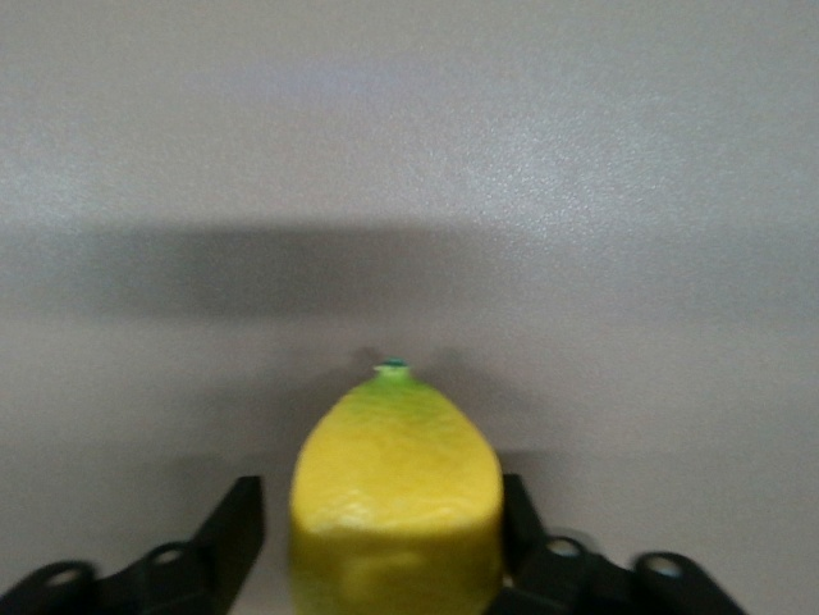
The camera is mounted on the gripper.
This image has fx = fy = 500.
Input: Locate the lemon with one point. Don't guess: give "NOT_FOUND" if it isn't shown.
Output: <393, 488>
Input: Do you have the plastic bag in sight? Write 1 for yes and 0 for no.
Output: 0
